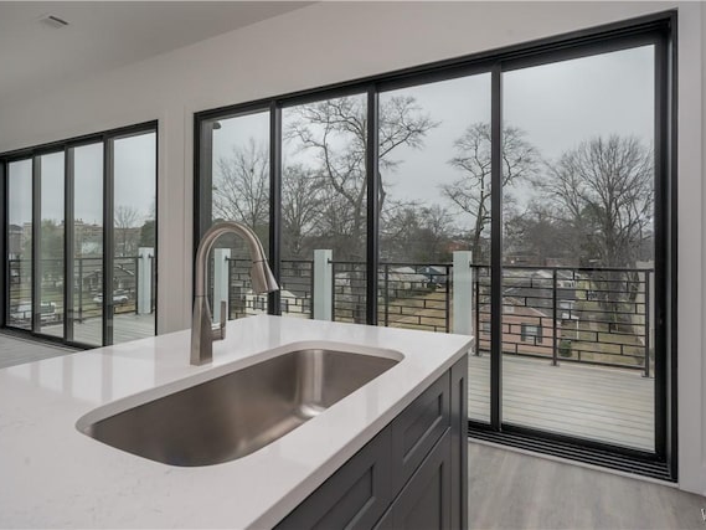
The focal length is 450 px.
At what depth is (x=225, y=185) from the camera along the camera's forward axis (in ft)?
12.4

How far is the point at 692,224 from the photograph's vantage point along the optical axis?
204 cm

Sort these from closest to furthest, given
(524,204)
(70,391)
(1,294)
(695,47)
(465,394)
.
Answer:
(70,391) → (465,394) → (695,47) → (524,204) → (1,294)

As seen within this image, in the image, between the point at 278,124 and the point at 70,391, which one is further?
the point at 278,124

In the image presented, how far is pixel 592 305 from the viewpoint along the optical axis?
244cm

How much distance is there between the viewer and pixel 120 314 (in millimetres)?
4555

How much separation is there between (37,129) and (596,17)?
18.3 ft

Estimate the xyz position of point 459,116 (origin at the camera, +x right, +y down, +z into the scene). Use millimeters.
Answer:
(660, -919, 2742)

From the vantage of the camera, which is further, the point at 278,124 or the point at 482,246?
the point at 278,124

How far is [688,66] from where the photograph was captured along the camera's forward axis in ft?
6.72

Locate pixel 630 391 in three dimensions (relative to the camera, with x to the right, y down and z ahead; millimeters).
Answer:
(1503, 684, 2383)

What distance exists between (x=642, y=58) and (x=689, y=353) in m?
1.49

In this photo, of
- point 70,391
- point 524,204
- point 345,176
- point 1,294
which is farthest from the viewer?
point 1,294

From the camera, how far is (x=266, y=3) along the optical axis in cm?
315

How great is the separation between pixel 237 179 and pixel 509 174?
2.18m

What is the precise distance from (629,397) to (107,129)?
4897mm

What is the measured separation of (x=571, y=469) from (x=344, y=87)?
270cm

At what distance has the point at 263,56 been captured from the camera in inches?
134

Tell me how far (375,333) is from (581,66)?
198 cm

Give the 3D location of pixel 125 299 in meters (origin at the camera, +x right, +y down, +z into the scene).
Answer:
(-2.27, 0.35, 4.52)

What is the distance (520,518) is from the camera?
1.85 m

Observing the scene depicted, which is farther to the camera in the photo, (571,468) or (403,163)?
(403,163)

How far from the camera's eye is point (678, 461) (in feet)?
6.82
